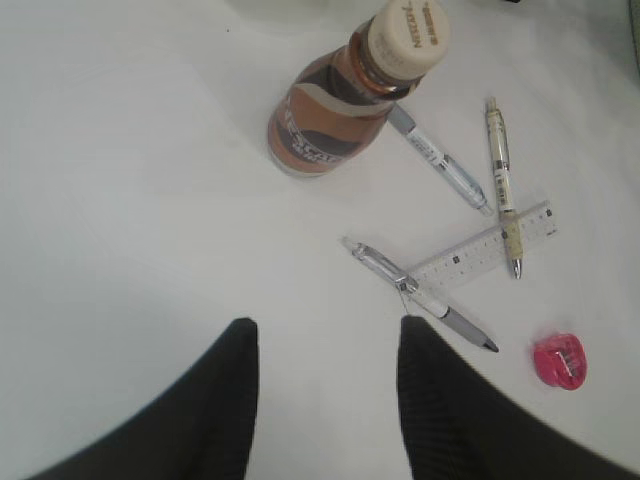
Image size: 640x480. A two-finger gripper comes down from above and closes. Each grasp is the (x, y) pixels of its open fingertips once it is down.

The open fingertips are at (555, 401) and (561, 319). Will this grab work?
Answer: Yes

